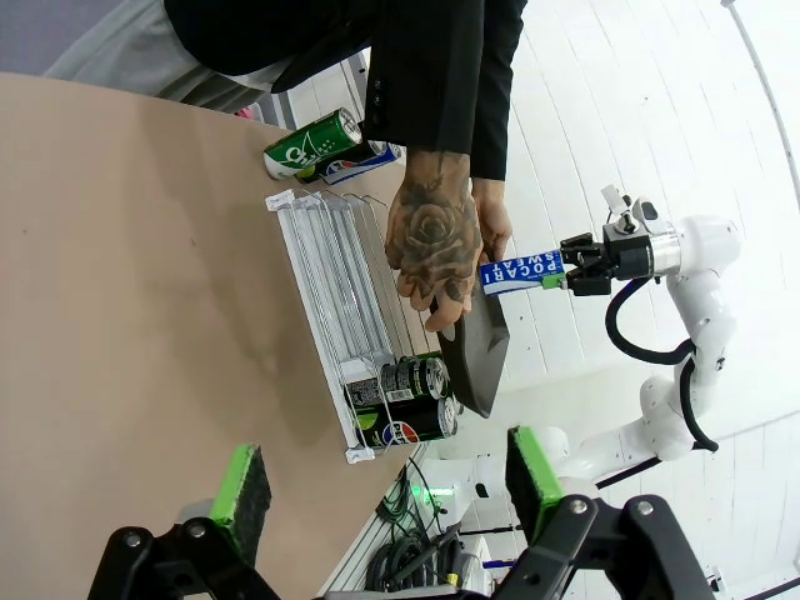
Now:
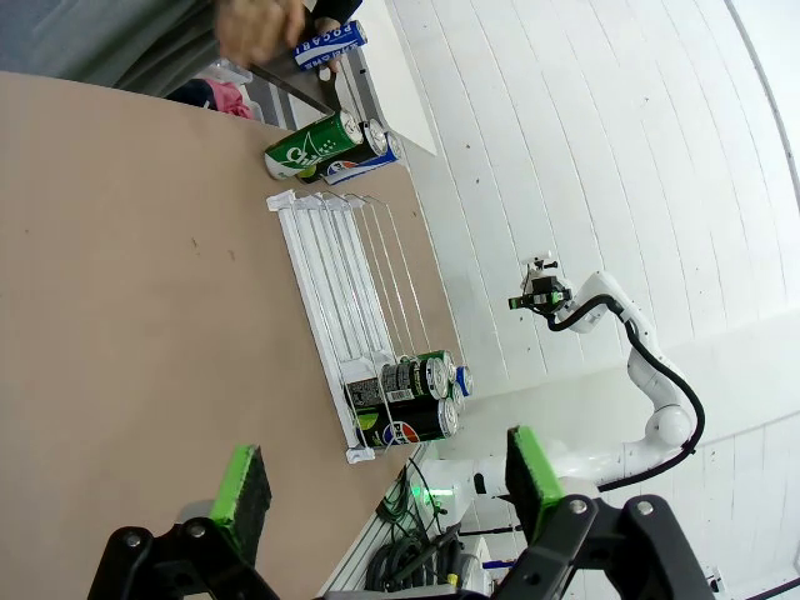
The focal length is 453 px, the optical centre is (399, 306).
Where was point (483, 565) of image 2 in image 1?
[483, 565]
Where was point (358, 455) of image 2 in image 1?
[357, 455]
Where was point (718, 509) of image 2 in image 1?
[718, 508]
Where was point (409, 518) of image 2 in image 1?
[409, 517]
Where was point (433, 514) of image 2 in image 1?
[433, 513]
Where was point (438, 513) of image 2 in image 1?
[438, 512]
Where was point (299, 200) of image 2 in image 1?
[298, 200]
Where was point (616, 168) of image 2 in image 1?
[616, 167]
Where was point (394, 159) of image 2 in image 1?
[393, 158]
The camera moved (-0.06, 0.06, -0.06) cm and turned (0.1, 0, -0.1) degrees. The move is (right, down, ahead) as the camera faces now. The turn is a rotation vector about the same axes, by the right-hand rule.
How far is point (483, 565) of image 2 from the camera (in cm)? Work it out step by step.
Same point in image 1: (483, 565)
Lens distortion: too large to triangulate
Depth ≈ 125.4 cm
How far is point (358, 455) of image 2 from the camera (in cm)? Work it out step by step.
Same point in image 1: (357, 455)
Lens distortion: small
Without the rotation = (357, 455) rotated by (-0.1, 0, 0.1) degrees = (357, 456)
Shift in x = 357 - 358 = -1 px, too small to triangulate
Depth ≈ 60.3 cm
